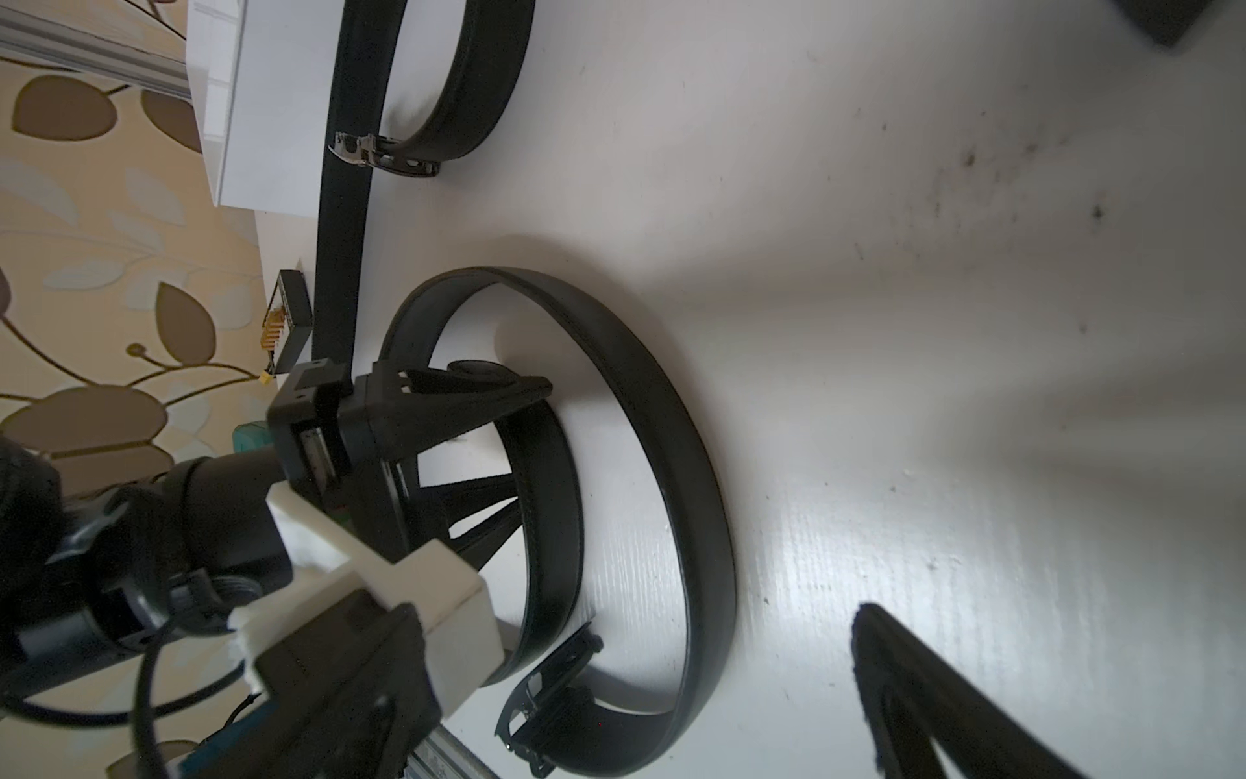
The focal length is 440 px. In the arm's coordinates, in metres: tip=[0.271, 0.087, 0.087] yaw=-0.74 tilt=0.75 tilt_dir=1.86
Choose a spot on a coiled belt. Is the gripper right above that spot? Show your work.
Coiled belt: at (705, 520)
Spot straight below the gripper: (771, 514)
Gap right in the picture ≈ -0.020 m
Gap up in the picture ≈ -0.003 m
Picture right, in the arm's axes = (cos(yaw), sin(yaw)) = (cos(-0.74), sin(-0.74)) = (0.738, -0.674)
Picture up, in the arm's axes = (-sin(yaw), cos(yaw)) = (0.674, 0.738)
Move = gap right * picture right + gap up * picture up = -0.020 * (0.738, -0.674) + (-0.003) * (0.674, 0.738) = (-0.017, 0.011) m
Target = tip + move = (0.271, 0.087) + (-0.017, 0.011) = (0.254, 0.098) m
Length of the move = sqrt((-0.017)^2 + 0.011^2) = 0.02025 m
Lined up (within 0.02 m)? 0.02025 >= 0.02, so no
